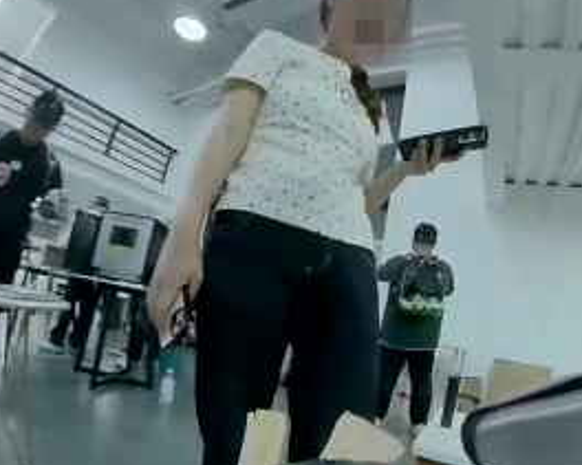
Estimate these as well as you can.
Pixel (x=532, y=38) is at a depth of 1.63 m.
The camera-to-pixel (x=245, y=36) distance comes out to 5.26 m.
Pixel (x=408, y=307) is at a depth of 2.22 m.
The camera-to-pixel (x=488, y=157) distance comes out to 2.56 m.
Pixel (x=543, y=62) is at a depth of 1.66 m.
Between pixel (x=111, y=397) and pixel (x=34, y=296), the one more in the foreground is pixel (x=34, y=296).
